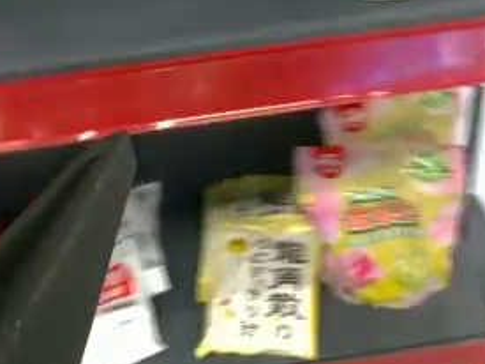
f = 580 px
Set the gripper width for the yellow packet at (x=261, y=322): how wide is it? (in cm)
12.0
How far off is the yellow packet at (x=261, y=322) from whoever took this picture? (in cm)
66.6
